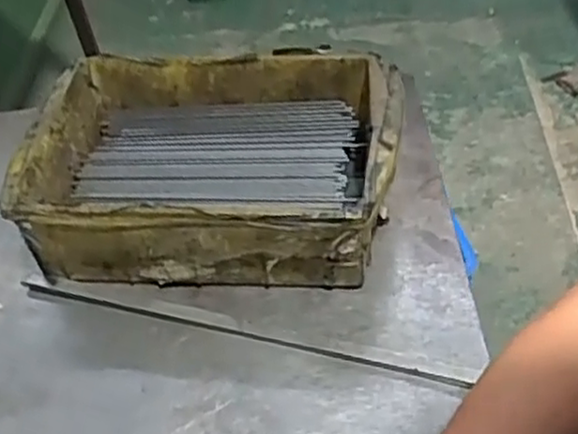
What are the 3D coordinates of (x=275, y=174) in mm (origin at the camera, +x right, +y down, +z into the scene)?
(-10, -31, 530)

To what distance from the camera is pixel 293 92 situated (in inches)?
22.58

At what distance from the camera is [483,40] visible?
1861mm

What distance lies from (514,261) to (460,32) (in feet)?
2.61

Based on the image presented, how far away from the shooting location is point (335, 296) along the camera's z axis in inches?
18.99

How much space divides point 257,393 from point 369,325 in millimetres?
82

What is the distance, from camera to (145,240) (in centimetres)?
47.7

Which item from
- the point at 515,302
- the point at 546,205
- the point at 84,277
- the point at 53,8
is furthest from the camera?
the point at 53,8

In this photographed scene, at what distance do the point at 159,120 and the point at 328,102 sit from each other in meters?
0.14

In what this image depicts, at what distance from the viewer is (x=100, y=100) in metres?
0.60

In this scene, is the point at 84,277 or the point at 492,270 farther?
the point at 492,270

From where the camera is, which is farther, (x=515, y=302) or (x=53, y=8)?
(x=53, y=8)

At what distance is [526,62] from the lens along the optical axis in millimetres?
1802

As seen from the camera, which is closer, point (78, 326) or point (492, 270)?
point (78, 326)

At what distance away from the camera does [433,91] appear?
1825 millimetres

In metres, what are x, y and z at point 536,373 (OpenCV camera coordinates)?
(0.107, 0.068, 0.315)

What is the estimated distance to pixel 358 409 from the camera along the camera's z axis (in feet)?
1.40

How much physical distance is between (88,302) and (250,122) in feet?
0.58

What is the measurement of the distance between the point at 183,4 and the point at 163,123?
1793mm

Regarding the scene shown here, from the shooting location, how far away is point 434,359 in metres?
0.44

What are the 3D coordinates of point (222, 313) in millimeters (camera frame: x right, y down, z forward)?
(-43, 62, 474)

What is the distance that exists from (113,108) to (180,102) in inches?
2.21

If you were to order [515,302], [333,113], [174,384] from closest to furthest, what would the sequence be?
[174,384] → [333,113] → [515,302]
